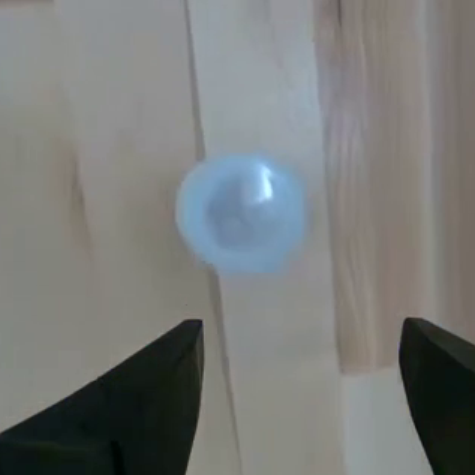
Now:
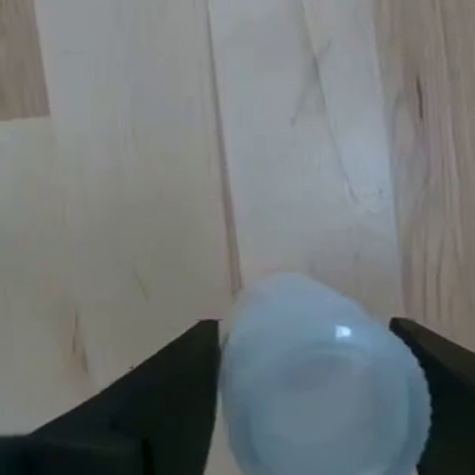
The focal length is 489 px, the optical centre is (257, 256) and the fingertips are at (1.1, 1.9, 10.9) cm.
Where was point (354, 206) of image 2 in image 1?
[289, 95]
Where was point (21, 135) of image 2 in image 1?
[31, 17]
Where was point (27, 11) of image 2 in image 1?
out of view
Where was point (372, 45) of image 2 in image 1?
out of view
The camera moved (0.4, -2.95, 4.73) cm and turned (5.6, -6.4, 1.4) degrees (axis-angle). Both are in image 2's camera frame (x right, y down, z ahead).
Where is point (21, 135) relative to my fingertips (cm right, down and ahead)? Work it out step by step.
In image 1: (31, 17)
Lens distortion: small
With the camera's turn undone = (31, 17) rotated by (-5.6, 6.4, -1.4) degrees = (97, 87)
Disparity in x = 97 - 21 = 76 px
Pixels from centre = 97 - 257 = -160 px
Depth = (focal length · move right - pixels from centre · move ahead) / disparity = (489 · 0.4 - (-160) · 4.73) / 76 = (195.6 - (-756.8)) / 76 = 952.4 / 76 = 12.5 cm
Right of the camera = (x - centre x) · depth / focal length = (21 - 257) · 12.5 / 489 = -6.0 cm
Down from the camera = (y - centre y) · depth / focal length = (135 - 256) · 12.5 / 489 = -3.1 cm
From the fingertips = (right, down, depth) - fingertips = (-6.0, -3.1, 12.5) - (1.1, 1.9, 10.9) = (-7.1, -5.0, 1.6) cm
Would closing now pinch that exact spot? no
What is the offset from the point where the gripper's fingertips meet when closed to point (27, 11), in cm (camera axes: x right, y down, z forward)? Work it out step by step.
In image 1: out of view, so can't triangulate
Depth ≈ 12.5 cm
Right of the camera ≈ -6.0 cm
Down from the camera ≈ -6.4 cm
From the fingertips = (right, down, depth) - fingertips = (-6.0, -6.4, 12.5) - (1.1, 1.9, 10.9) = (-7.1, -8.3, 1.6) cm
Would closing now pinch that exact spot? no
